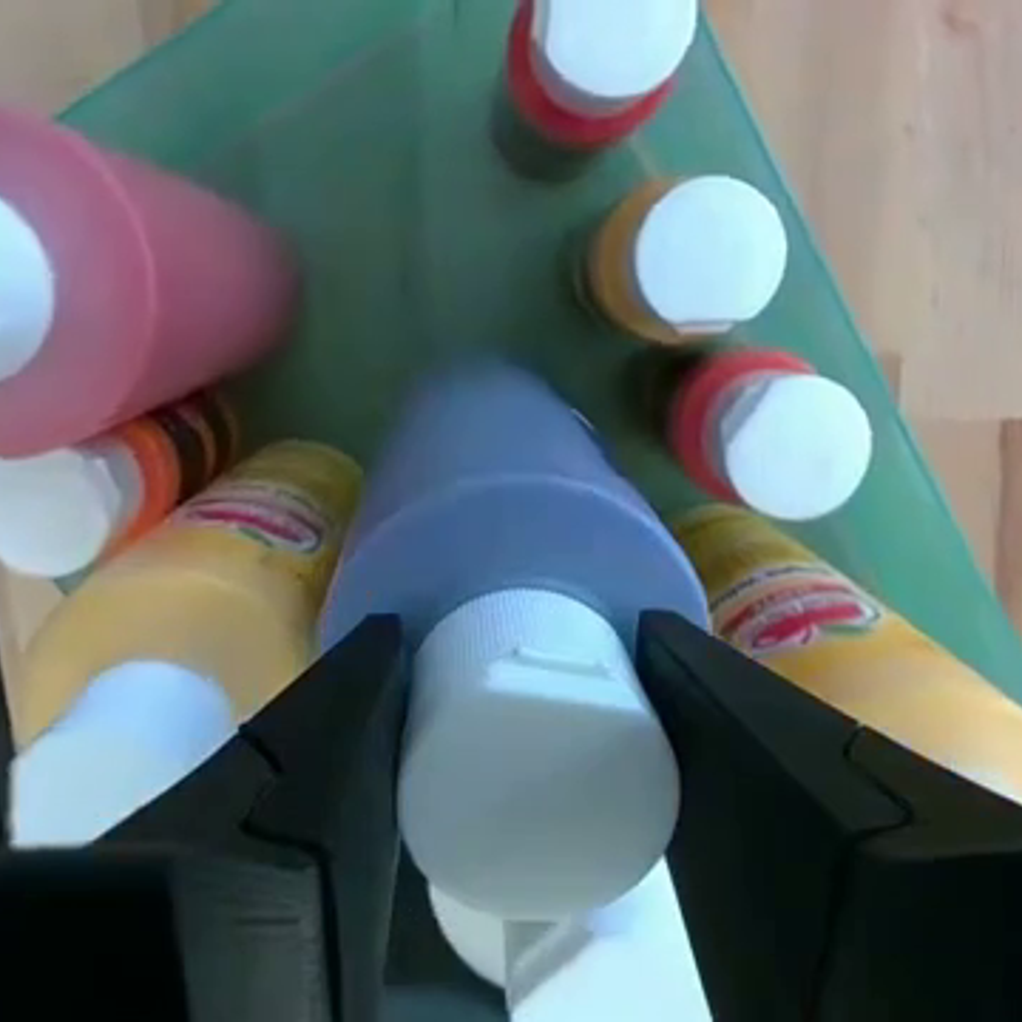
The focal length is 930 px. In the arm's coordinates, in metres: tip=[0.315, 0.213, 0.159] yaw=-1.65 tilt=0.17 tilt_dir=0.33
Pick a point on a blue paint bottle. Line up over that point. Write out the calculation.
Blue paint bottle: at (501, 540)
Going straight down, the gripper lands at: (541, 658)
Gap right in the image ≈ -0.005 m
Gap up in the image ≈ 0.014 m
Image right, in the arm's axes = (cos(yaw), sin(yaw)) = (cos(-1.65), sin(-1.65)) = (-0.079, -0.997)
Image up, in the arm's axes = (-sin(yaw), cos(yaw)) = (0.997, -0.079)
Move = gap right × image right + gap up × image up = -0.005 × (-0.079, -0.997) + 0.014 × (0.997, -0.079) = (0.014, 0.004) m
Goal = tip + move = (0.315, 0.213) + (0.014, 0.004) = (0.329, 0.217) m
Length of the move = √(0.014² + 0.004²) = 0.015 m
Lined up already (within 0.02 m)? 0.015 < 0.02, so yes
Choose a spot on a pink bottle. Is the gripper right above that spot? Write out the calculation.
Pink bottle: at (35, 271)
Going straight down, the gripper lands at: (541, 658)
Gap right in the image ≈ -0.065 m
Gap up in the image ≈ 0.045 m
Image right, in the arm's axes = (cos(yaw), sin(yaw)) = (cos(-1.65), sin(-1.65)) = (-0.079, -0.997)
Image up, in the arm's axes = (-sin(yaw), cos(yaw)) = (0.997, -0.079)
Move = gap right × image right + gap up × image up = -0.065 × (-0.079, -0.997) + 0.045 × (0.997, -0.079) = (0.050, 0.061) m
Goal = tip + move = (0.315, 0.213) + (0.050, 0.061) = (0.365, 0.274) m
Length of the move = √(0.050² + 0.061²) = 0.079 m
Lined up (within 0.02 m)? 0.079 ≥ 0.02, so no
